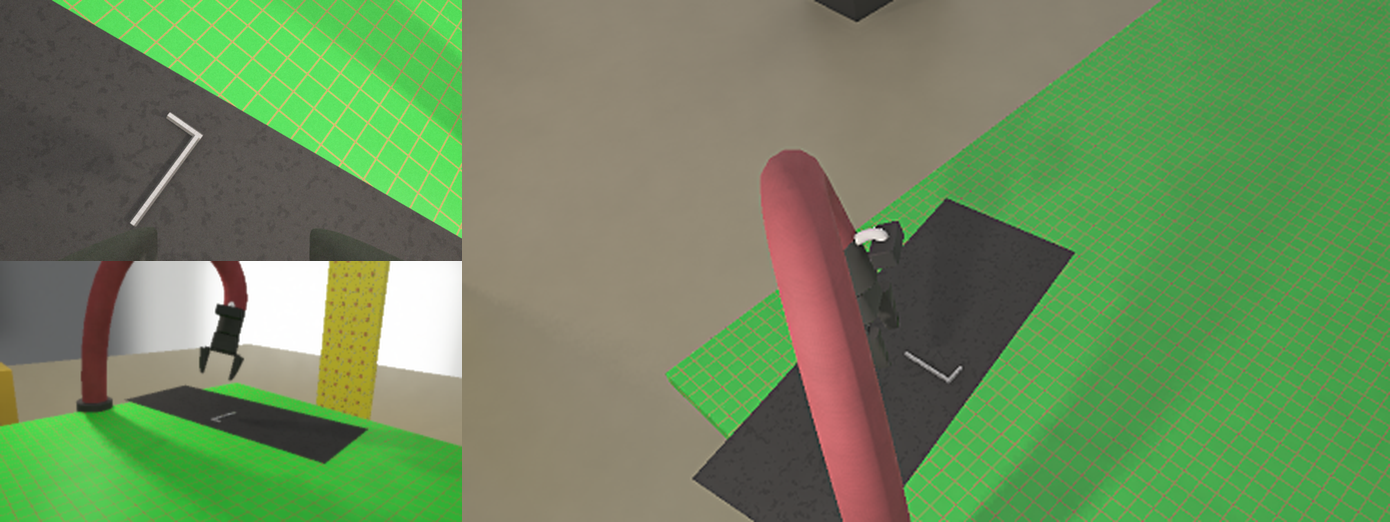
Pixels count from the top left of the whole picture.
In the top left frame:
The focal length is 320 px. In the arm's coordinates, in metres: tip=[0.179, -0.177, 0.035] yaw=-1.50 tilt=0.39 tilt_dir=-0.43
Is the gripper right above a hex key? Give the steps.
Hex key: pixel (170, 170)
Spot straight below the gripper: (208, 235)
Offset right in the image ≈ -0.030 m
Offset up in the image ≈ 0.045 m
Image right, in the arm's axes = (cos(yaw), sin(yaw)) = (cos(-1.50), sin(-1.50)) = (0.071, -0.997)
Image up, in the arm's axes = (-sin(yaw), cos(yaw)) = (0.997, 0.071)
Move = offset right · image right + offset up · image up = -0.030 · (0.071, -0.997) + 0.045 · (0.997, 0.071) = (0.043, 0.033) m
New position = tip + move = (0.179, -0.177) + (0.043, 0.033) = (0.222, -0.144) m
Length of the move = √(0.043² + 0.033²) = 0.054 m
Lined up (within 0.02 m)? 0.054 ≥ 0.02, so no
